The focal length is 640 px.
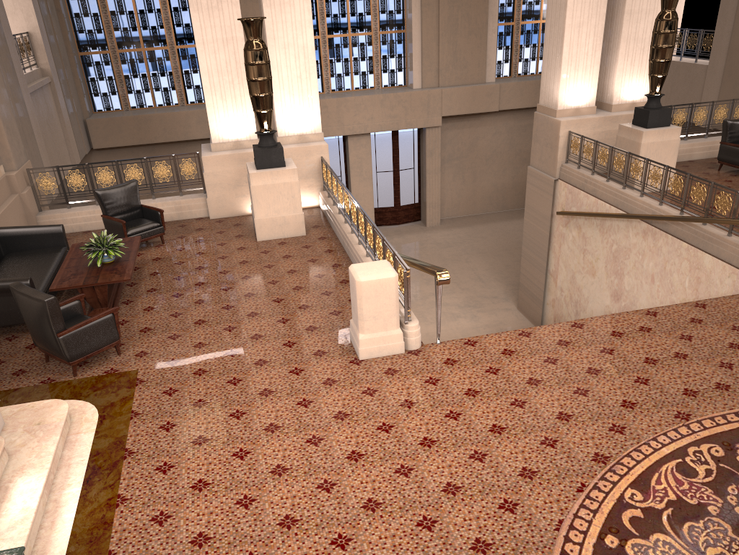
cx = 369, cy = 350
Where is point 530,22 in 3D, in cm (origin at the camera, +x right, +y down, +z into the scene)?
(434, -883, 1711)

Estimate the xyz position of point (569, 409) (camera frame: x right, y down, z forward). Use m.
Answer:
(1.62, 0.47, 5.14)

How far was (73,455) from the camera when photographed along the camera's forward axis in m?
4.93

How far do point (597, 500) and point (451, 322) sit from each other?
8.92m

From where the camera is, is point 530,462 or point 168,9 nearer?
point 530,462

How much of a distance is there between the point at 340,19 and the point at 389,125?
2838mm

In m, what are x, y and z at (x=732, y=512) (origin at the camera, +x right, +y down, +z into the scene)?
(2.33, 1.04, 4.08)

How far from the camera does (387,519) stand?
4.17 m

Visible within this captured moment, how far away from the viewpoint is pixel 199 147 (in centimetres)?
1637

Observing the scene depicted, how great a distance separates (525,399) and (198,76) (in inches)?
552

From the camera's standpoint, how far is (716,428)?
4.85 metres

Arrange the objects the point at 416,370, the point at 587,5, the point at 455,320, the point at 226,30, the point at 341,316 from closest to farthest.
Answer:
the point at 416,370 → the point at 341,316 → the point at 226,30 → the point at 587,5 → the point at 455,320

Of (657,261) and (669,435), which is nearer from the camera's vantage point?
(669,435)

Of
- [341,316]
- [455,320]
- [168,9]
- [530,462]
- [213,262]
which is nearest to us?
[530,462]

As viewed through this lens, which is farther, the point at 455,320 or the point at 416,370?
the point at 455,320

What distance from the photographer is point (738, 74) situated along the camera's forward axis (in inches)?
514

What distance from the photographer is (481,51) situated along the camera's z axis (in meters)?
16.6

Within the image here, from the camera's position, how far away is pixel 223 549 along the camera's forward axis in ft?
13.2

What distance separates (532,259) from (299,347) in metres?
7.42

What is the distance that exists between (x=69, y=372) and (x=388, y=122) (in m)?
12.6

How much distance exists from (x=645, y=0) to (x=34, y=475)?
11080 millimetres

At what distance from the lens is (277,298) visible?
7.31 metres

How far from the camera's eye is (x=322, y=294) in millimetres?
7330
